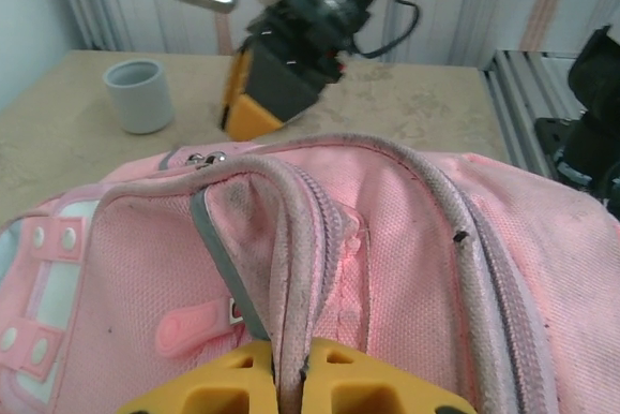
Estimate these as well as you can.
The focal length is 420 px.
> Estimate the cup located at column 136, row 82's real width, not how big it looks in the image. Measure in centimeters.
7.2
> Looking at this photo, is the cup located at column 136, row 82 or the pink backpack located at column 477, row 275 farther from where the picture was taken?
cup
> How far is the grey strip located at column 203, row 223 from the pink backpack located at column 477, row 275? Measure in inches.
2.9
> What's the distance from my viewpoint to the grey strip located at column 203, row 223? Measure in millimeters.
123
